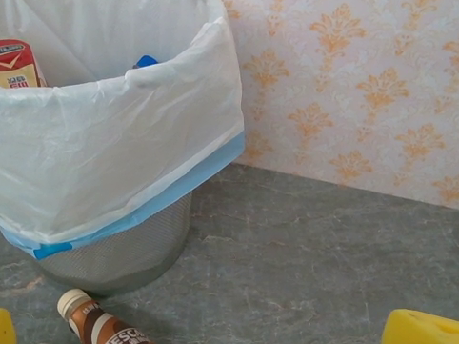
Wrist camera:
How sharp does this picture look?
It looks a little soft, with fine details slightly smeared.

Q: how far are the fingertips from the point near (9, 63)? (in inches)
13.3 inches in a straight line.

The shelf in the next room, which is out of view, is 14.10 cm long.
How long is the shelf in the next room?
14.10 cm

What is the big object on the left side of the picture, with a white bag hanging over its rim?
A mesh trash can

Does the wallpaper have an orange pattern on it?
Yes, it has an orange floral pattern.

